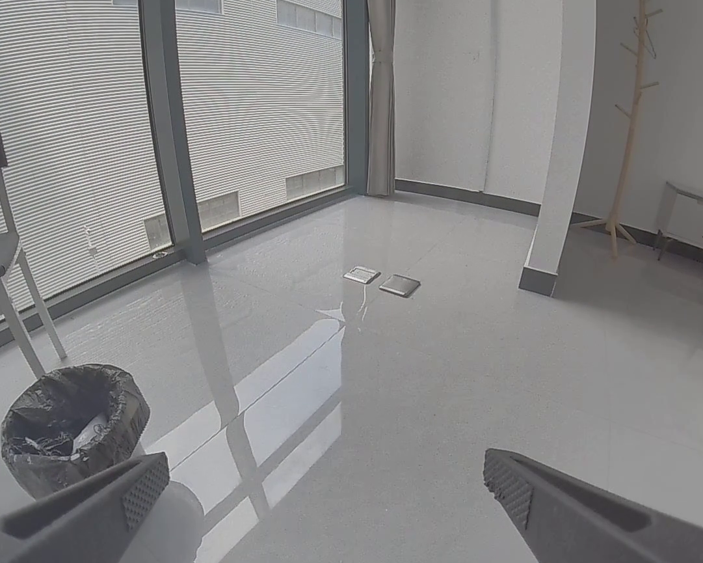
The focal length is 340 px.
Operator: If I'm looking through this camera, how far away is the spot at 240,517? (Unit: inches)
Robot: It's roughly 20.1 inches from the lens.
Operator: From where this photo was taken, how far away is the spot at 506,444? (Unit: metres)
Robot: Approximately 0.668 metres.
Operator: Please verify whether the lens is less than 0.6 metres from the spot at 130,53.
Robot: no
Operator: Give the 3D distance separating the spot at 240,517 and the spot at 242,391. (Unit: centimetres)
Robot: About 32.7 centimetres apart.
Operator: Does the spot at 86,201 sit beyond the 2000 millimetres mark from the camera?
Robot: no
